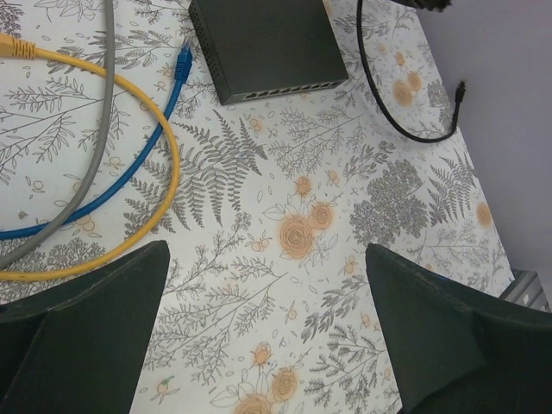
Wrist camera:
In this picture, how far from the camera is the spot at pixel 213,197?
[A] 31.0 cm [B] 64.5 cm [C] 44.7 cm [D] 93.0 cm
[A] 31.0 cm
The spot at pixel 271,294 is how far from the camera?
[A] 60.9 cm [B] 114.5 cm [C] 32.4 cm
[C] 32.4 cm
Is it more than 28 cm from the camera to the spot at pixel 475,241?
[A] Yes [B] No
[A] Yes
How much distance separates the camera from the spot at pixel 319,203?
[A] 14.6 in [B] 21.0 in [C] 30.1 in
[A] 14.6 in
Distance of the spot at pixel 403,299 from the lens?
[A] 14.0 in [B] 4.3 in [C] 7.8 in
[B] 4.3 in
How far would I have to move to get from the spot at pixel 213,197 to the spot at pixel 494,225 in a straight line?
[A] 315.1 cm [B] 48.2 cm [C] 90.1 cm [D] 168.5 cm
[B] 48.2 cm
